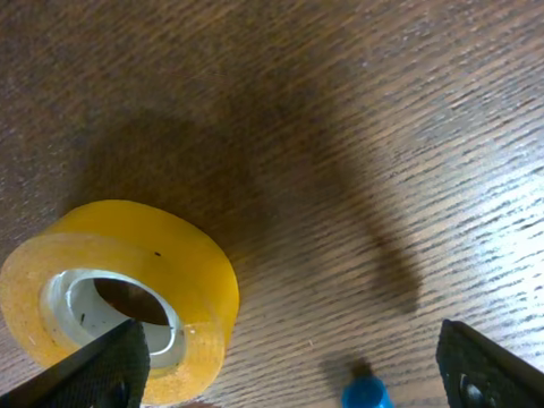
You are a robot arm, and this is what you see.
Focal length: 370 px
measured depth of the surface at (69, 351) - 10.0 cm.
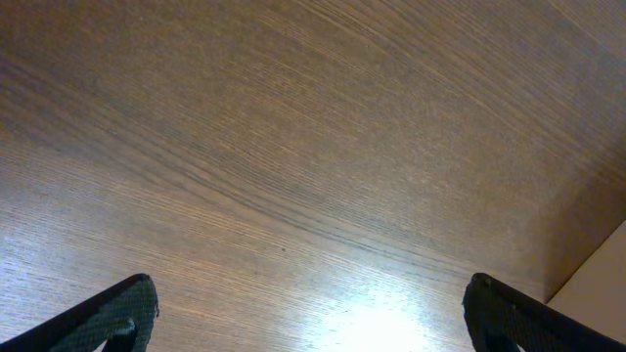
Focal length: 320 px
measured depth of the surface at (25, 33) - 20.4 cm.
